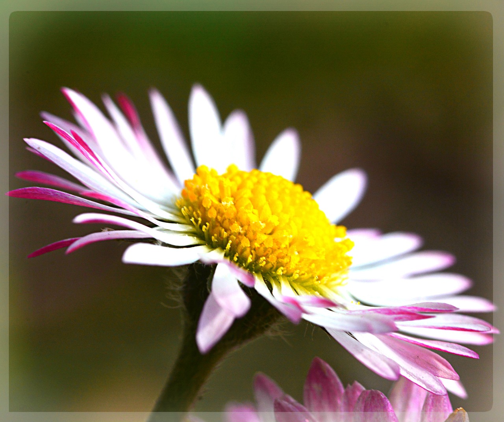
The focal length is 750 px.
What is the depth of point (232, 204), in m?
0.036
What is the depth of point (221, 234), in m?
0.034
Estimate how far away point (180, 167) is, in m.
0.047
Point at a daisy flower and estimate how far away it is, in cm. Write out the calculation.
Position in the image: (258, 233)
Edge pixels: (43, 117), (488, 342)
Apparent size = sqrt((488 - 43)^2 + (342 - 117)^2) = 499 px
Real size: about 2.4 cm
Depth = focal length * real size / apparent size = 750 * 2.4 / 499 = 3.6 cm
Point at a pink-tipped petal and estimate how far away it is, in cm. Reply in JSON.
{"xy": [60, 198], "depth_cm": 3.0}
